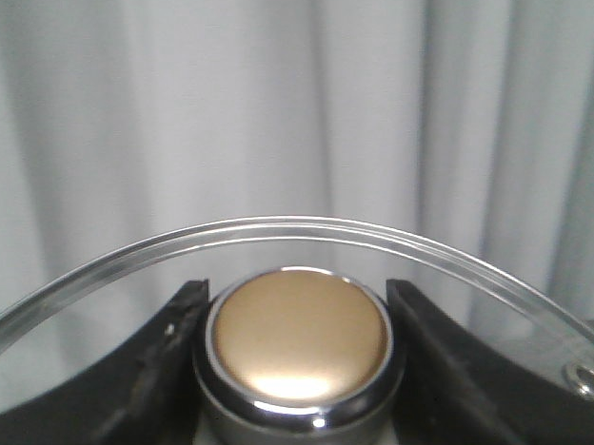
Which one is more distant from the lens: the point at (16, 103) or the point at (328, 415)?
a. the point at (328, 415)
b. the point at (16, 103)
b. the point at (16, 103)
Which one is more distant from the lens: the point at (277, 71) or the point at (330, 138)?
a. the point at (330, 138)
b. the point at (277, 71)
a. the point at (330, 138)
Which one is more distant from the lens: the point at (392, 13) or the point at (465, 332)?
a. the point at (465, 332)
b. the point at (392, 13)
b. the point at (392, 13)
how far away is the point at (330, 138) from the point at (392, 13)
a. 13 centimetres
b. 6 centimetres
a. 13 centimetres
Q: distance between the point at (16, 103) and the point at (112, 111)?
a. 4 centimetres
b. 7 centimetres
b. 7 centimetres
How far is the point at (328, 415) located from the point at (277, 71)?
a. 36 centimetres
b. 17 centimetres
a. 36 centimetres
